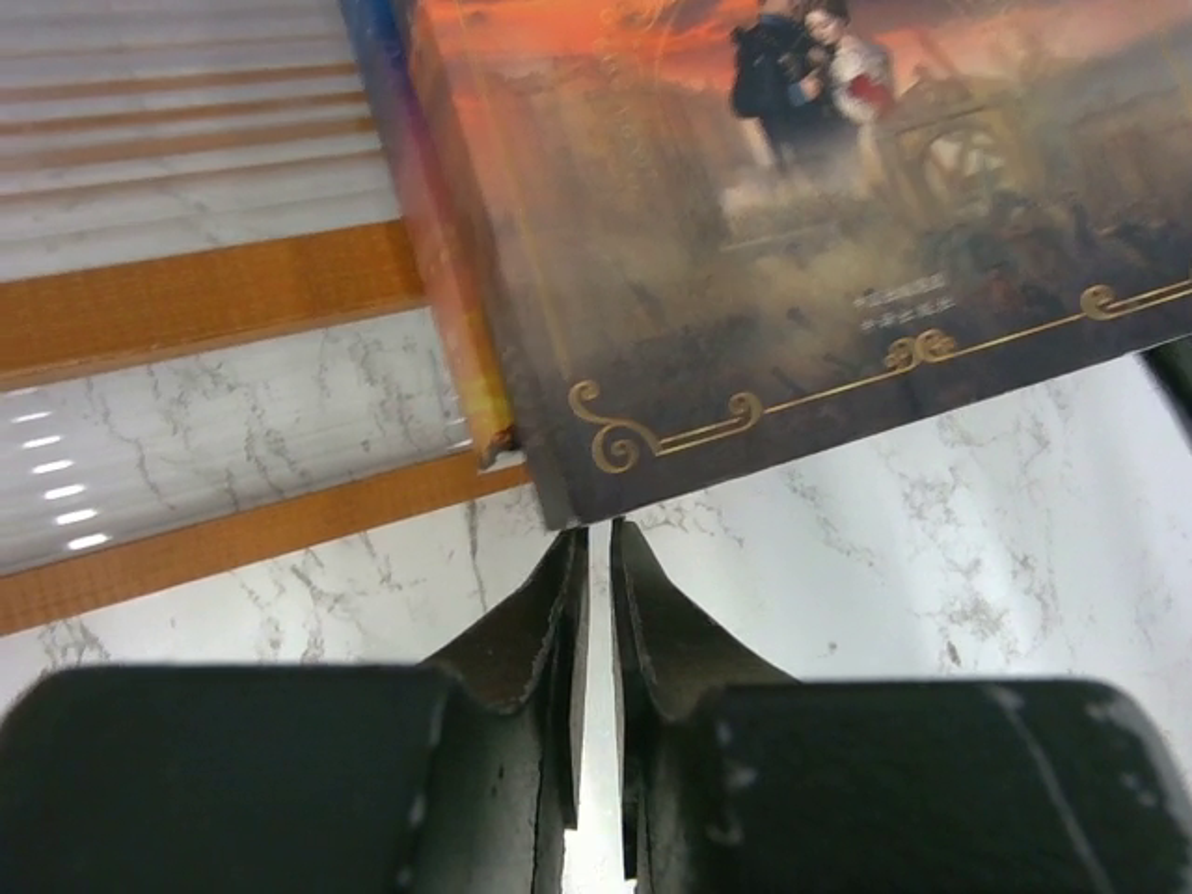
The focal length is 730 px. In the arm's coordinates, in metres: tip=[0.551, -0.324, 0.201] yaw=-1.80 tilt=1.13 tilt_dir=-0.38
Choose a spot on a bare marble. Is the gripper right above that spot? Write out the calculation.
Bare marble: pixel (155, 447)
Spot straight below the gripper: (599, 540)
Error right in the picture ≈ -0.129 m
Error up in the picture ≈ 0.049 m
Picture right, in the arm's axes = (cos(yaw), sin(yaw)) = (cos(-1.80), sin(-1.80)) = (-0.227, -0.974)
Picture up, in the arm's axes = (-sin(yaw), cos(yaw)) = (0.974, -0.227)
Move = error right × picture right + error up × picture up = -0.129 × (-0.227, -0.974) + 0.049 × (0.974, -0.227) = (0.077, 0.115) m
Goal = tip + move = (0.551, -0.324) + (0.077, 0.115) = (0.628, -0.209) m
Length of the move = √(0.077² + 0.115²) = 0.138 m
Lined up (within 0.02 m)? 0.138 ≥ 0.02, so no
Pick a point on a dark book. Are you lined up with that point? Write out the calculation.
Dark book: pixel (775, 231)
Spot straight below the gripper: (599, 540)
Error right in the picture ≈ 0.020 m
Error up in the picture ≈ 0.051 m
Picture right, in the arm's axes = (cos(yaw), sin(yaw)) = (cos(-1.80), sin(-1.80)) = (-0.227, -0.974)
Picture up, in the arm's axes = (-sin(yaw), cos(yaw)) = (0.974, -0.227)
Move = error right × picture right + error up × picture up = 0.020 × (-0.227, -0.974) + 0.051 × (0.974, -0.227) = (0.045, -0.031) m
Goal = tip + move = (0.551, -0.324) + (0.045, -0.031) = (0.596, -0.355) m
Length of the move = √(0.045² + (-0.031)²) = 0.055 m
Lined up (within 0.02 m)? 0.055 ≥ 0.02, so no
